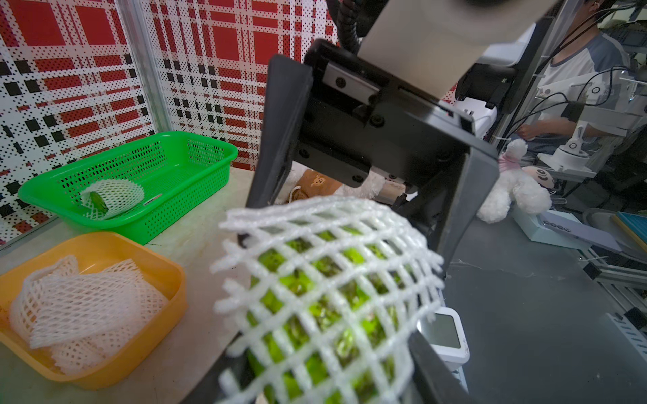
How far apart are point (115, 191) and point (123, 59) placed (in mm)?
382

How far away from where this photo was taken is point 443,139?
0.382 feet

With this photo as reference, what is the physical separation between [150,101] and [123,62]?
110mm

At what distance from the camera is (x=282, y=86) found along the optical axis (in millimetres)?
101

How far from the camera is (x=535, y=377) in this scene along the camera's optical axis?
1.169 ft

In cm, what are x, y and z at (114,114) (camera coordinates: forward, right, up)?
(63.1, -59.2, 22.2)

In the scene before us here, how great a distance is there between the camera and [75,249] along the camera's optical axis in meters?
0.390

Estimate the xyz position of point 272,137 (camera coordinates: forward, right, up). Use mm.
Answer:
(97, -23, 25)

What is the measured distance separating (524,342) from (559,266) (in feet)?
0.938

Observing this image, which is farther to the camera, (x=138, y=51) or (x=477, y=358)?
(x=138, y=51)

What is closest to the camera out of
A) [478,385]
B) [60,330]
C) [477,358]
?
[60,330]

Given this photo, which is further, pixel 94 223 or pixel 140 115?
pixel 140 115

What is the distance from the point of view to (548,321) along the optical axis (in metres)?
0.437

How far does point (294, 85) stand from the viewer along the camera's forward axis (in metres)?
0.102

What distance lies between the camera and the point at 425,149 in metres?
0.124

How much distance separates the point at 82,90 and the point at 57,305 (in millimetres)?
517

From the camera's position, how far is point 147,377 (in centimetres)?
30.8
